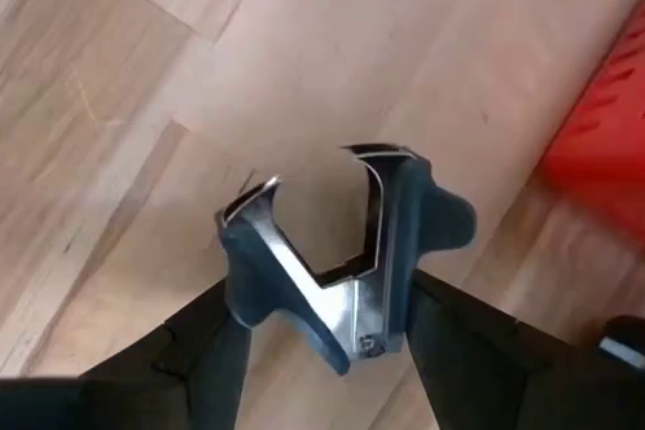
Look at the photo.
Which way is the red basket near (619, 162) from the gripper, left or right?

right

